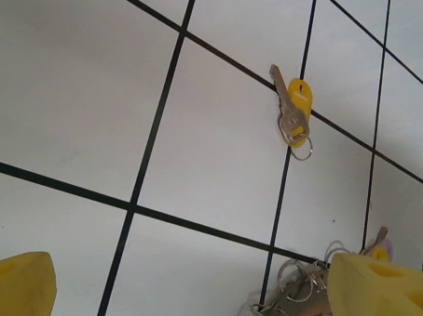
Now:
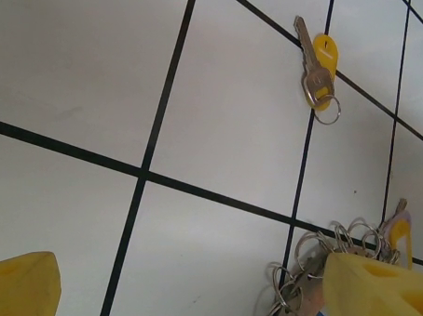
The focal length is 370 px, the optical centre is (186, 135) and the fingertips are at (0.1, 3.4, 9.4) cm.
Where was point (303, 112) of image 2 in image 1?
[280, 149]
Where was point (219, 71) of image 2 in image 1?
[200, 117]
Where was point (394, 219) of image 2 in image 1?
[375, 247]
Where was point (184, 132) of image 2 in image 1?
[169, 170]
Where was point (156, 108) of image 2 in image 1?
[143, 150]
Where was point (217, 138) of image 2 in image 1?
[199, 174]
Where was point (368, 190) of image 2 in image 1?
[347, 219]
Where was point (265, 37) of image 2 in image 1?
[242, 85]
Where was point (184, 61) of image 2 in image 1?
[168, 111]
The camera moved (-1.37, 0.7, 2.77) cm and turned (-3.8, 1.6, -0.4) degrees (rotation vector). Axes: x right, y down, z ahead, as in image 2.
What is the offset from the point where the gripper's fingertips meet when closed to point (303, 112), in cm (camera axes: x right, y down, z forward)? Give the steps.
Same point in image 1: (280, 149)
Lens distortion: small
With the camera's turn undone = (280, 149) rotated by (3.8, -1.6, 0.4) degrees = (269, 125)
Parallax in x = 269 − 303 = -34 px
Pixels from centre = 269 − 186 = 83 px
Depth = (focal length × move right − pixels from centre × move ahead) ÷ parallax = (370 × (-1.37) − 83 × 2.77) ÷ (-34) = (-506.9 − 229.91) ÷ (-34) = -736.81 ÷ (-34) = 21.7 cm
Right of the camera = (x − centre x) × depth ÷ focal length = (303 − 186) × 21.7 ÷ 370 = 6.9 cm
Down from the camera = (y − centre y) × depth ÷ focal length = (112 − 135) × 21.7 ÷ 370 = -1.3 cm
From the fingertips = (right, down, depth) − fingertips = (6.9, -1.3, 21.7) − (0.1, 3.4, 9.4) = (6.8, -4.7, 12.3) cm
Between the fingers? no
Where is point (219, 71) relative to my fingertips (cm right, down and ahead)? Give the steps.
Same point in image 1: (200, 117)
Lens distortion: small
With the camera's turn undone = (200, 117) rotated by (3.8, -1.6, 0.4) degrees = (190, 92)
Parallax in x = 190 − 219 = -29 px
Pixels from centre = 190 − 186 = 4 px
Depth = (focal length × move right − pixels from centre × move ahead) ÷ parallax = (370 × (-1.37) − 4 × 2.77) ÷ (-29) = (-506.9 − 11.08) ÷ (-29) = -517.98 ÷ (-29) = 17.9 cm
Right of the camera = (x − centre x) × depth ÷ focal length = (219 − 186) × 17.9 ÷ 370 = 1.6 cm
Down from the camera = (y − centre y) × depth ÷ focal length = (71 − 135) × 17.9 ÷ 370 = -3.1 cm
From the fingertips = (right, down, depth) − fingertips = (1.6, -3.1, 17.9) − (0.1, 3.4, 9.4) = (1.5, -6.5, 8.5) cm
Between the fingers? no
